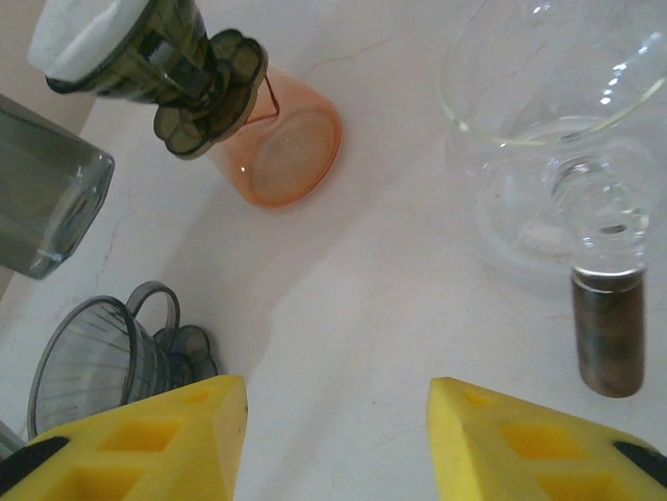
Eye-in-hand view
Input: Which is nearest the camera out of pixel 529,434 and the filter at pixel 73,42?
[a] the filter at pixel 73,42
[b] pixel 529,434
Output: [b]
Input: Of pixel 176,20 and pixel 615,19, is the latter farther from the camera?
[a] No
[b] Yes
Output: [b]
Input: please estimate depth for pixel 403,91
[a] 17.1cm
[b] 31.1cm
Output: [b]
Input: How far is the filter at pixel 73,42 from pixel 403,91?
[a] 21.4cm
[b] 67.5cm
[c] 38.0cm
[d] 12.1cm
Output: [a]
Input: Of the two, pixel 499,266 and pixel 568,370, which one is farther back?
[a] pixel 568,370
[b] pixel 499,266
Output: [b]
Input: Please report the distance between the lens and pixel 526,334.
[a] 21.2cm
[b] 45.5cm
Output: [a]
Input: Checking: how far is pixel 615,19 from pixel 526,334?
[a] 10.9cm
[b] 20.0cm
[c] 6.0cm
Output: [b]
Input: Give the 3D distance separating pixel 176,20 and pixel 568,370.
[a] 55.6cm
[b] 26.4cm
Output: [b]
